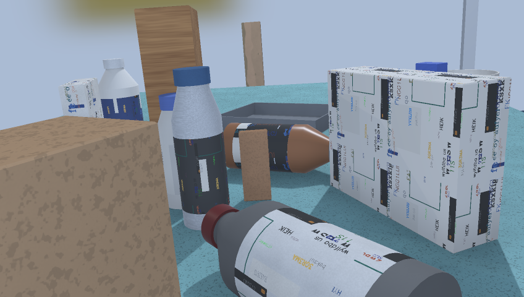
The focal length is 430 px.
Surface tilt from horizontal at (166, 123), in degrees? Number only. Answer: 66
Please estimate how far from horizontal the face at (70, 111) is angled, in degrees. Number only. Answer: 90
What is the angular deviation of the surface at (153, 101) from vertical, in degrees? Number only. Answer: 0
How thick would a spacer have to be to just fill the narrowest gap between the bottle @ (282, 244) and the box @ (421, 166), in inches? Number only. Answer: 4
